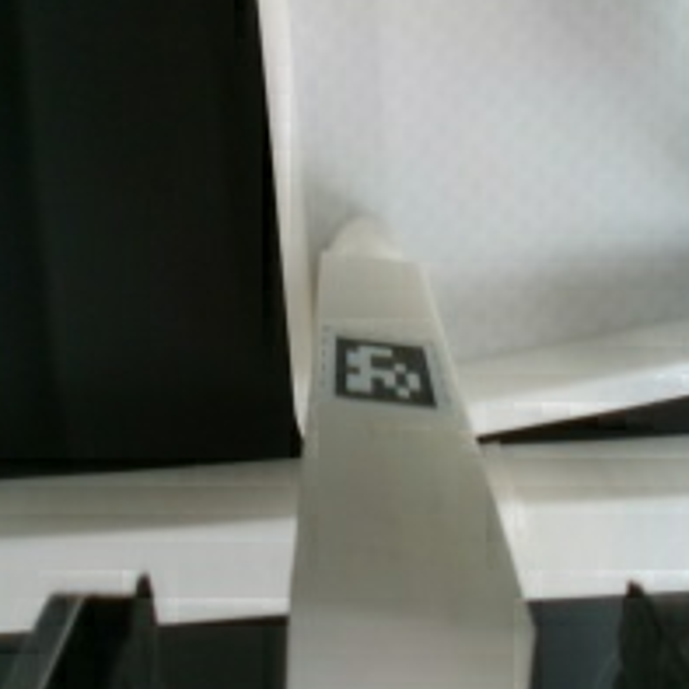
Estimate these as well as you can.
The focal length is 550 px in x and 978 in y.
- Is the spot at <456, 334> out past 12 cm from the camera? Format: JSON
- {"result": true}
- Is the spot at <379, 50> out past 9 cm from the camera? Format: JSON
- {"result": true}
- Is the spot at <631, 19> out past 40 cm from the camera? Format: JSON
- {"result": false}
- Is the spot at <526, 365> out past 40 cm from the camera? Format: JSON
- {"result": false}
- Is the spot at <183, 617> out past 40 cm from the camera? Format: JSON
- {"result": false}
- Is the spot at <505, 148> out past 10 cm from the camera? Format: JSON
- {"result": true}
